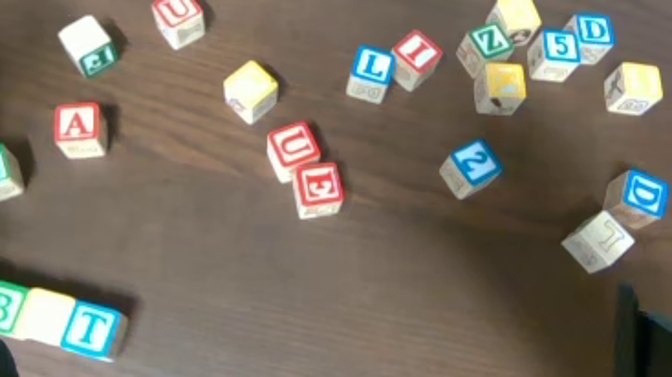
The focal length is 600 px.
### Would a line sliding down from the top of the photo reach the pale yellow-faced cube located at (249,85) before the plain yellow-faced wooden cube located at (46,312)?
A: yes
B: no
A: yes

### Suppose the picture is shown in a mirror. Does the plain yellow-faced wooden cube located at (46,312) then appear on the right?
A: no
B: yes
B: yes

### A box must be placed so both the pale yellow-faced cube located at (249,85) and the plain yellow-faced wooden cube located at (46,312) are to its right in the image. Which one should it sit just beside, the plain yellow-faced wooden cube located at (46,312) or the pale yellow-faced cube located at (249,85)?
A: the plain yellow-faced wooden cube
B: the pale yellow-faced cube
A: the plain yellow-faced wooden cube

